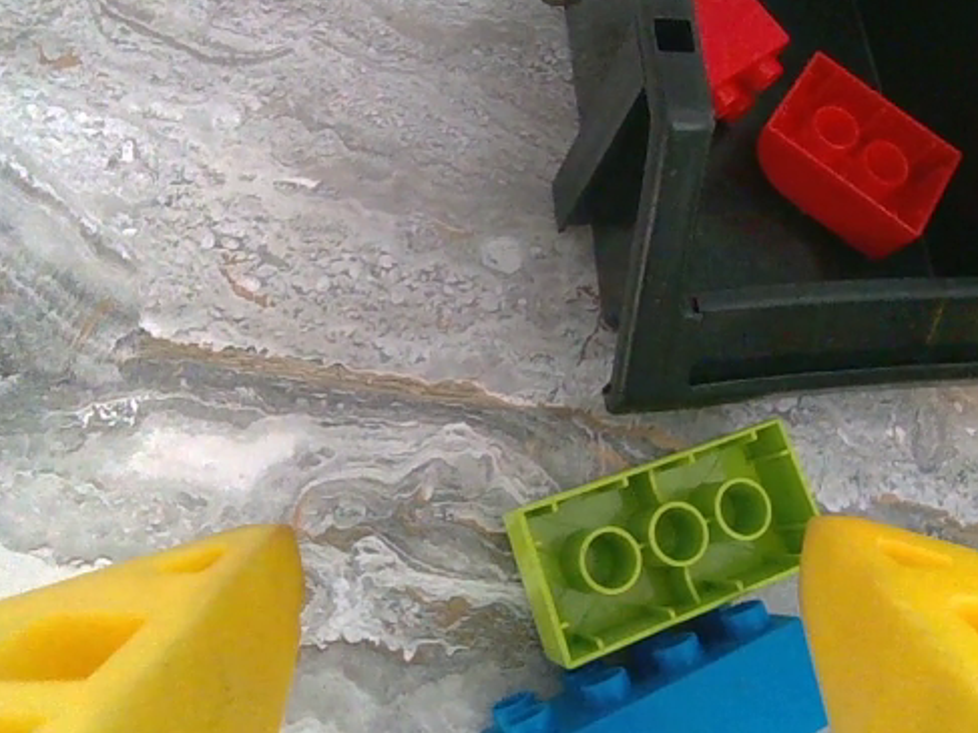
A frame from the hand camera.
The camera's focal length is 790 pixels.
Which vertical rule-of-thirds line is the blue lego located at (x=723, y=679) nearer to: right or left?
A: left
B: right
B: right
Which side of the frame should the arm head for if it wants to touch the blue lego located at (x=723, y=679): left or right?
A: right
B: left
A: right
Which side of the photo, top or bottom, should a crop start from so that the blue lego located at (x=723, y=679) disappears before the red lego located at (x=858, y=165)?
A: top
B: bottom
B: bottom
